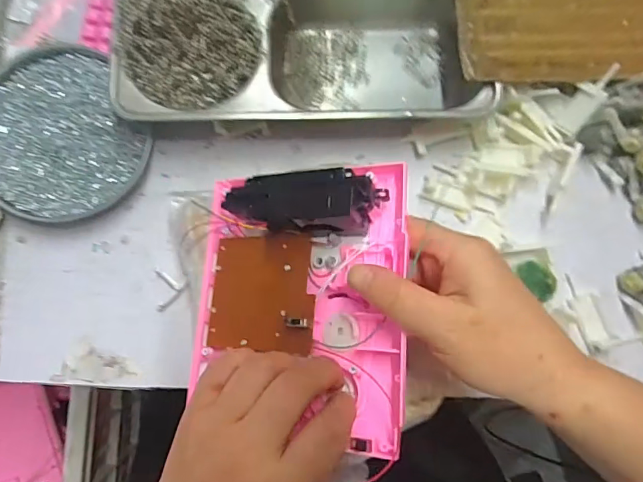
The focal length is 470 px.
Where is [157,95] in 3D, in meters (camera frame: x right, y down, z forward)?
(-0.120, -0.106, 0.333)

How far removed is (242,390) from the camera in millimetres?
234

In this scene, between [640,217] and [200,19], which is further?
[640,217]

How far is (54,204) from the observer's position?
0.337m

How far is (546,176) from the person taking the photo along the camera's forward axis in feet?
1.303

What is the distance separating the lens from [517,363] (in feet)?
0.766

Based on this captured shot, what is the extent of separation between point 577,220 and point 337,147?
197mm

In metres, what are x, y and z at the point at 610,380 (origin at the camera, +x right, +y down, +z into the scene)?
(0.142, 0.069, 0.251)

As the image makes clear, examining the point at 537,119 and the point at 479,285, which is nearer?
the point at 479,285

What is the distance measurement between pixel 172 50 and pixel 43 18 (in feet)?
0.443

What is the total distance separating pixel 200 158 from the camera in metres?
0.369

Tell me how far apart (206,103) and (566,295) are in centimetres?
30.9

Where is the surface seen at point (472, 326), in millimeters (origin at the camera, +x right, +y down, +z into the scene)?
(72, 42, 237)

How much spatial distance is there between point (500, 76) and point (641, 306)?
0.200 m

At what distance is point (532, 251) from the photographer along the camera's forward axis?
36.9 cm

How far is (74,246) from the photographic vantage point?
34.1 cm

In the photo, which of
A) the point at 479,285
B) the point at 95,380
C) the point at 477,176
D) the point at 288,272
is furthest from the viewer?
the point at 477,176

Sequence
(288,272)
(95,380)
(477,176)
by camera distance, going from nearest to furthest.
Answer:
1. (288,272)
2. (95,380)
3. (477,176)

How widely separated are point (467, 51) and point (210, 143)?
202 mm

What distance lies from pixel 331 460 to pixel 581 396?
0.402 feet

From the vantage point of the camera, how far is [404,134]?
15.27 inches

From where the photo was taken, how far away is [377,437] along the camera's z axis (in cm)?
25.3

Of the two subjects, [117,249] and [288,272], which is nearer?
[288,272]
